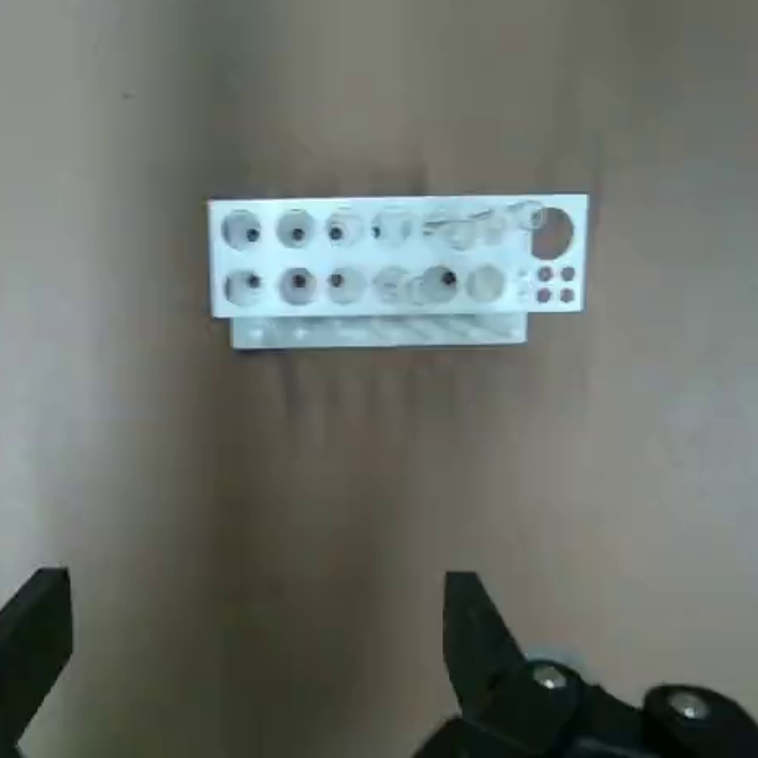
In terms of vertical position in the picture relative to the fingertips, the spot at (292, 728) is further down.
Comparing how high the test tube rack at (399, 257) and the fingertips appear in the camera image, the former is higher.
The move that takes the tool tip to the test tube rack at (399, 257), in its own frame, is 2.6 inches right, 3.6 inches up and 9.2 inches forward.
